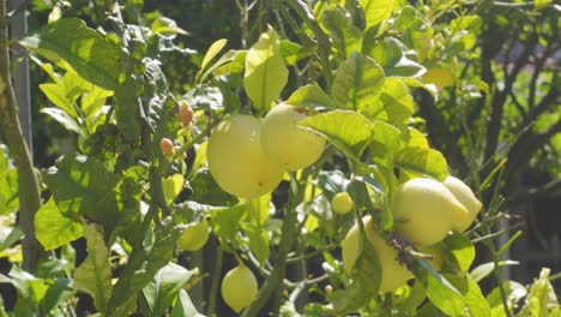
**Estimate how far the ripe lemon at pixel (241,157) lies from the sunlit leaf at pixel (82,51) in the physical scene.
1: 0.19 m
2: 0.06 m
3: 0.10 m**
1

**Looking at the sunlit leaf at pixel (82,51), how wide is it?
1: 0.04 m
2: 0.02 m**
1

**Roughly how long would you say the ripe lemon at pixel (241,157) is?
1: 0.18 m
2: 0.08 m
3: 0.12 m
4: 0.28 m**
2

